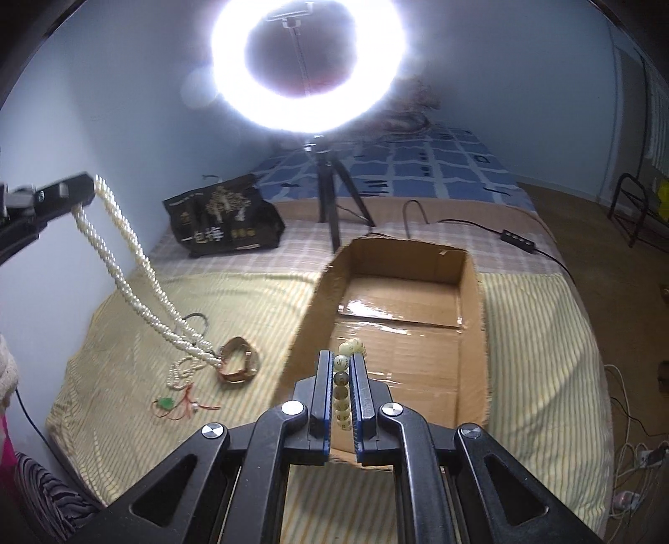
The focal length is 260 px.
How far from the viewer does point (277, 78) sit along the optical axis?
0.27 m

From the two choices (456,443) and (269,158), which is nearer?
(456,443)

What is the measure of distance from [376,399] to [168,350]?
38.2 cm

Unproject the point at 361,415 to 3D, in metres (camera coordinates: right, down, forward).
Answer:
(0.008, 0.041, 0.077)

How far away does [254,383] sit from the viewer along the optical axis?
0.29 meters

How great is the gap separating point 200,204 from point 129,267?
0.33m

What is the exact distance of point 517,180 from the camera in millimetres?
1295

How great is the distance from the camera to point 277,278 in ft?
1.33

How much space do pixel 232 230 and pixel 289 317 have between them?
23.3 cm

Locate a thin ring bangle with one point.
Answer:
(197, 320)

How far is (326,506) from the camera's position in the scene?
179mm

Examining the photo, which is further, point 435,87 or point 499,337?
point 435,87

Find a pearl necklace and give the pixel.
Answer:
[135,248]

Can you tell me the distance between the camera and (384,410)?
0.257 feet

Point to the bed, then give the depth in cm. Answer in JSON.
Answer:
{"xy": [535, 335], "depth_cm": 25.4}

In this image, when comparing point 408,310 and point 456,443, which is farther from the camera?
point 408,310

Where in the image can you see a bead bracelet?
(344, 387)

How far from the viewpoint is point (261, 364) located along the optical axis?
0.30m

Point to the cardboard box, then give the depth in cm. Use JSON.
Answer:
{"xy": [471, 268], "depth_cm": 28.3}

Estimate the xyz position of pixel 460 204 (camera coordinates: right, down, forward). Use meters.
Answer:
(0.273, -0.191, 0.499)

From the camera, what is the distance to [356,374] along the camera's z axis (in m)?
0.10

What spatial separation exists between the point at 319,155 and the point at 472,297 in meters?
0.30
